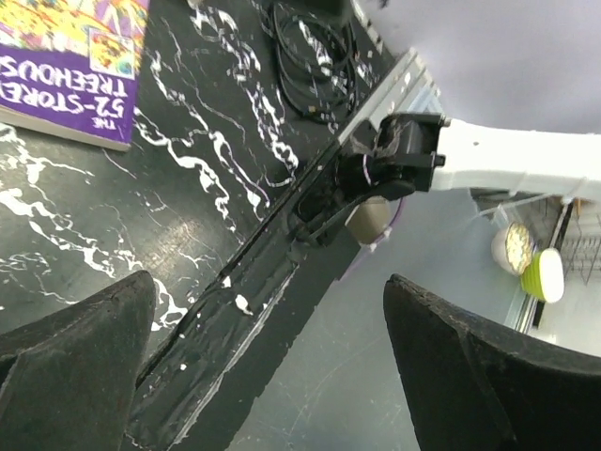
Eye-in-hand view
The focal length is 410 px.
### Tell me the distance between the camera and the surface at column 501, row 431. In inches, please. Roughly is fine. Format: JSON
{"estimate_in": 3}

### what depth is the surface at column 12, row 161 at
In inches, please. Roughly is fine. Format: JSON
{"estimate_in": 13}

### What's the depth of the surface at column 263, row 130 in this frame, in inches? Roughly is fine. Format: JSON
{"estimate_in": 19}

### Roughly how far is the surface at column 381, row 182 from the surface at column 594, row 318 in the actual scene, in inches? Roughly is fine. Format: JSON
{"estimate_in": 90}

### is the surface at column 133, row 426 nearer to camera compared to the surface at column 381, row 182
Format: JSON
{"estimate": true}

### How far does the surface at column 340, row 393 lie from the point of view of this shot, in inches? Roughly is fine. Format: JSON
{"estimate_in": 21}

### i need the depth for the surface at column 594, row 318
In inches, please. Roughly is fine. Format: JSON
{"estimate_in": 86}

